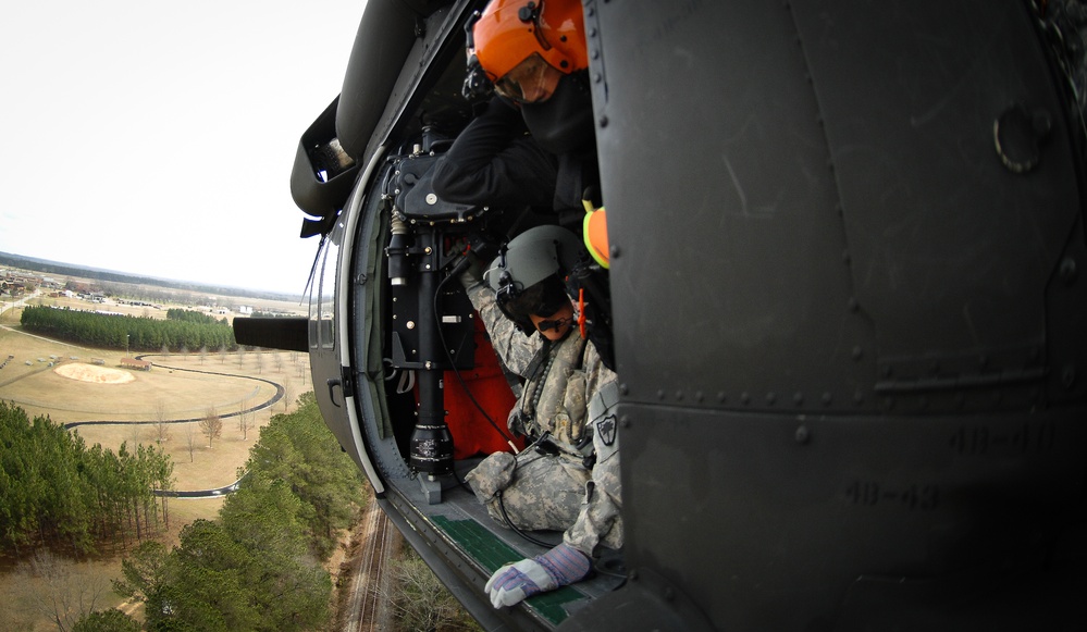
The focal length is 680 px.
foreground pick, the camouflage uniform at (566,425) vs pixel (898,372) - Pixel (898,372).
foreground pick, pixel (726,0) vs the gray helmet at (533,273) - Pixel (726,0).
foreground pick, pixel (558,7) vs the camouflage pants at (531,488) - Pixel (558,7).
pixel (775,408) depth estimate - 0.9 m.
